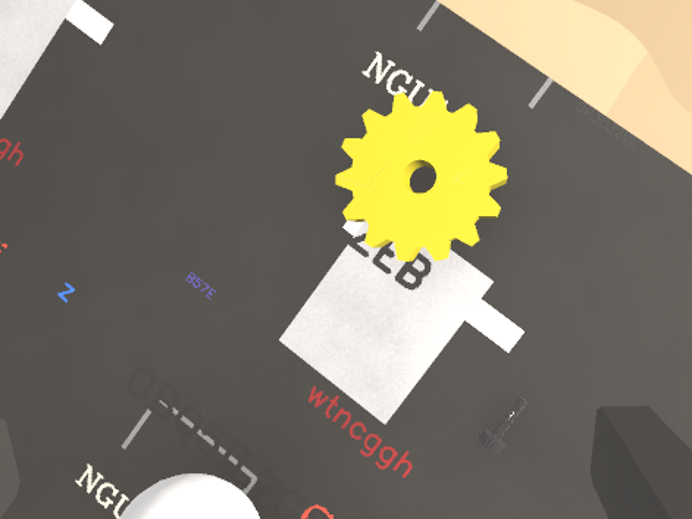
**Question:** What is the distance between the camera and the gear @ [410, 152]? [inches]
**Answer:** It's 6.9 in away.

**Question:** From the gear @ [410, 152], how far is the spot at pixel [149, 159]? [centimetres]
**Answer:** I'd say 8.6 cm.

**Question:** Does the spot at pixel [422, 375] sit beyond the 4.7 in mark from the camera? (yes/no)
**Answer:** yes

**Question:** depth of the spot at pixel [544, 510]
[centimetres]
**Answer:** Looks like 18.4 cm.

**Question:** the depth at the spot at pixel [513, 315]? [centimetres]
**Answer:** Approximately 18.5 cm.

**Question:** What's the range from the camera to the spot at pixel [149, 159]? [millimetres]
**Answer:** That's 208 mm.

